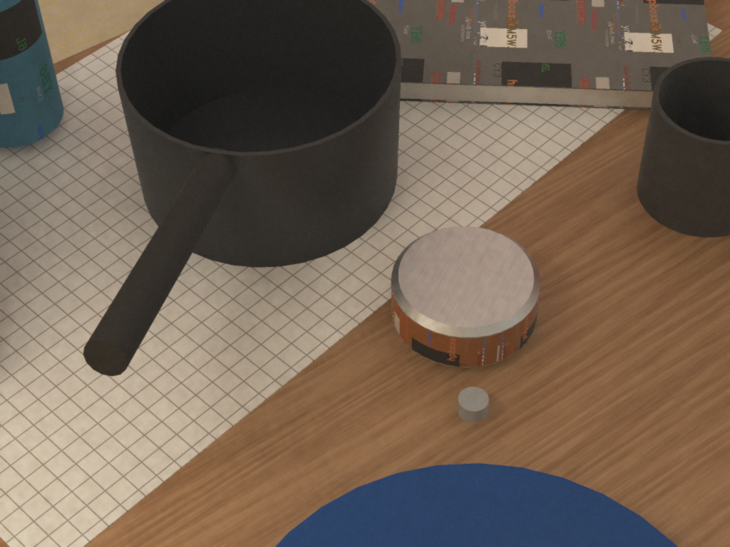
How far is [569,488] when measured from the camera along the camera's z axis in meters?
0.701

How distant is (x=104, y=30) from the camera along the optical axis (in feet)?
7.974

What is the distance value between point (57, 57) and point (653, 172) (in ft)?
5.685

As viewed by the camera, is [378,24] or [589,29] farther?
[589,29]

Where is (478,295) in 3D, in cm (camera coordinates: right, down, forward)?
(6.4, 1.3, 76.8)

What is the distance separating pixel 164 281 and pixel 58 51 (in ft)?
5.949

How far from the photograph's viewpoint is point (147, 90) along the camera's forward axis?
34.26 inches

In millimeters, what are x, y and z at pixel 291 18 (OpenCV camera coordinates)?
(-48, -166, 894)

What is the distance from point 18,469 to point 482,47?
16.77 inches

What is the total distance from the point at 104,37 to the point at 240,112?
1.573 meters

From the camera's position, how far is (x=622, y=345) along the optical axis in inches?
31.02

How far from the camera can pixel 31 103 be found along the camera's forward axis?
882mm

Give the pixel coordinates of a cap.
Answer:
(473, 404)

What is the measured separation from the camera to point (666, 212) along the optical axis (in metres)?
0.842

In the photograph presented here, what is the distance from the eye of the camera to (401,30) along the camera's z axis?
0.957m

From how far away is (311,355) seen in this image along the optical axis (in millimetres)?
786

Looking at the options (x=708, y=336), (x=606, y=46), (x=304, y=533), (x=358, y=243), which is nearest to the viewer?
(x=304, y=533)

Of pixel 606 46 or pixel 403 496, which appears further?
pixel 606 46
